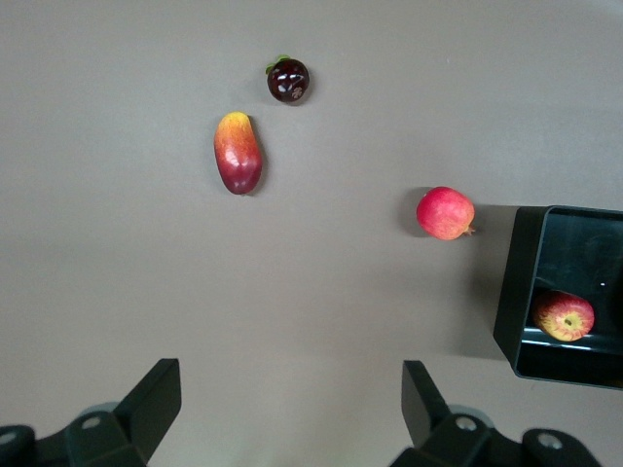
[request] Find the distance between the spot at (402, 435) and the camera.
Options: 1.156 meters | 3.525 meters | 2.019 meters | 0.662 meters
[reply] 0.662 meters
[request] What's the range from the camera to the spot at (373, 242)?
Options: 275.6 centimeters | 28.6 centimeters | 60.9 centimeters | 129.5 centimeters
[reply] 60.9 centimeters
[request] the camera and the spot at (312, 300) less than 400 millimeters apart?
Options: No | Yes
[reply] No
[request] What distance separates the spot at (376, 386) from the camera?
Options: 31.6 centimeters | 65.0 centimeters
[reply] 65.0 centimeters
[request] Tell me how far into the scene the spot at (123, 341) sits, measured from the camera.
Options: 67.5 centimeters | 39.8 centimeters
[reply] 67.5 centimeters
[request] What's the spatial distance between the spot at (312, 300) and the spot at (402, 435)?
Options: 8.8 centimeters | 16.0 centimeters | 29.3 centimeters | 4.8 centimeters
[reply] 29.3 centimeters
